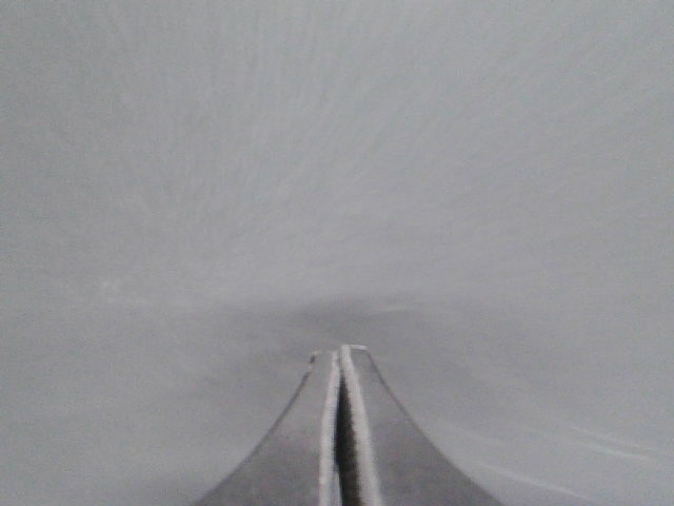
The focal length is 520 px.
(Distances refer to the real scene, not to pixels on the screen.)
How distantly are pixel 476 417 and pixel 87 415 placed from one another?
127 millimetres

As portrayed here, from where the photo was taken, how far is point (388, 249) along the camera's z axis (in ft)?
0.568

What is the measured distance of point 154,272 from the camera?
0.176 metres

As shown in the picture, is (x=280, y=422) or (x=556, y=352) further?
(x=556, y=352)

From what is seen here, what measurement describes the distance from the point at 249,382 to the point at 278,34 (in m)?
0.114

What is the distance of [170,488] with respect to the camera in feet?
0.532

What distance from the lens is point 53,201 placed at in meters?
0.169

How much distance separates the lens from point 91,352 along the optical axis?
172mm

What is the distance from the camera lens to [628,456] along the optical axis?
0.161 meters

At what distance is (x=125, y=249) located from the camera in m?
0.175

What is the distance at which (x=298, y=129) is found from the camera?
0.562 feet

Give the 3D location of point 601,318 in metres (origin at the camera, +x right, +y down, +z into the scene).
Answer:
(0.085, 0.025, 0.167)

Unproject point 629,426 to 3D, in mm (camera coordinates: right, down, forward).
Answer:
(92, 58, 164)

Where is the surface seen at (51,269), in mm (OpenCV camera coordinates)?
(-92, 9, 170)

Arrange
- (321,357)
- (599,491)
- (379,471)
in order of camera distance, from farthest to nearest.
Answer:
(599,491), (321,357), (379,471)

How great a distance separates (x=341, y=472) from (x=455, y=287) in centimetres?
9.5

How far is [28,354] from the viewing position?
16.7cm

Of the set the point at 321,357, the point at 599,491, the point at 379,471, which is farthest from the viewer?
the point at 599,491

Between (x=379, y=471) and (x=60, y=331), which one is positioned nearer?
(x=379, y=471)

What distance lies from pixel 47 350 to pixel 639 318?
0.620 feet

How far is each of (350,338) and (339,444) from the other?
8.7 centimetres

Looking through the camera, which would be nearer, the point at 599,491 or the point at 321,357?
the point at 321,357
